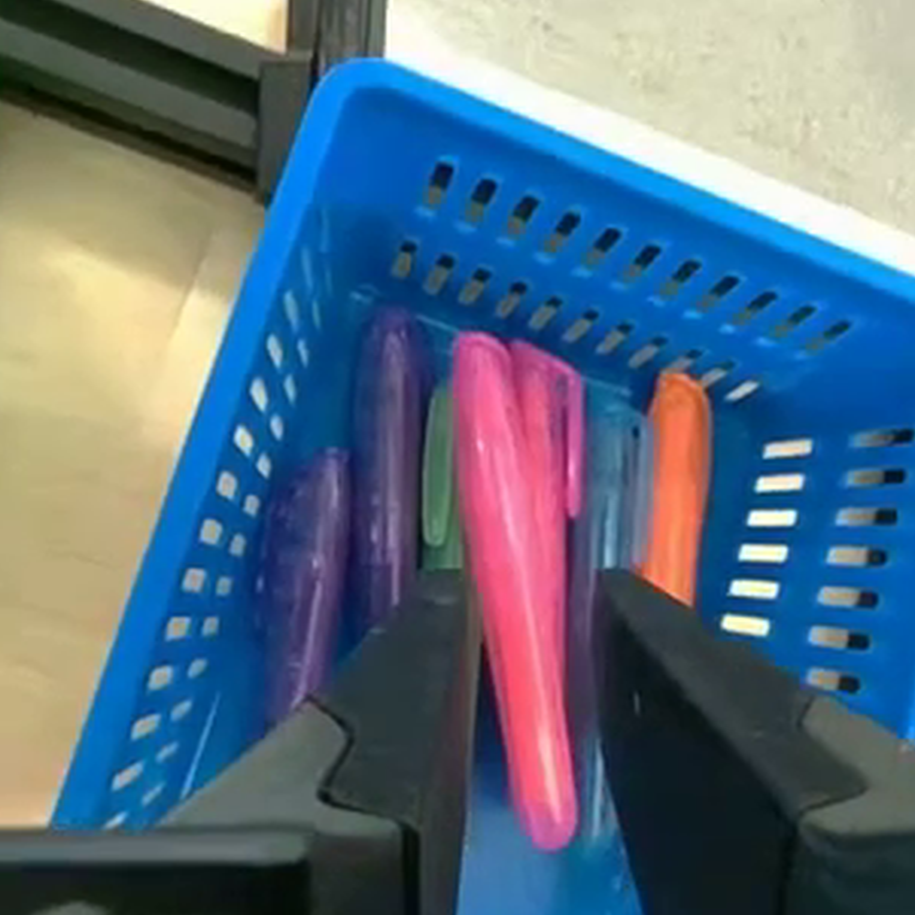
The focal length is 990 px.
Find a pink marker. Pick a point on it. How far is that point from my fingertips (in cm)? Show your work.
Where the fingertips would meet: pixel (549, 621), depth ≈ 10.9 cm
Pink marker: pixel (515, 475), depth ≈ 16.8 cm
Ahead = object depth − fingertip depth = 16.8 − 10.9 = 5.9 cm
Right of the fingertips ≈ 0.0 cm
Down from the fingertips ≈ -1.5 cm
Straight-line distance = √(ahead² + right² + down²) = √(5.9² + 0.0² + (-1.5)²) = 6.1 cm
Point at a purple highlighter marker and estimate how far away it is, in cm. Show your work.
Position in the image: (308, 524)
Opposite edges: (264, 583), (340, 588)
Span in the image = √((340 − 264)² + (588 − 583)²) = 76 px
Real span ≈ 1.3 cm
Depth = focal length × real span ÷ span in the image = 990 × 1.3 ÷ 76 = 16.9 cm
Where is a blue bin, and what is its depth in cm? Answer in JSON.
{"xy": [454, 214], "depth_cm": 16.0}
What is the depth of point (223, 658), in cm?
17.0
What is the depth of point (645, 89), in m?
1.142
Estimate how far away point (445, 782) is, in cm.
7.0
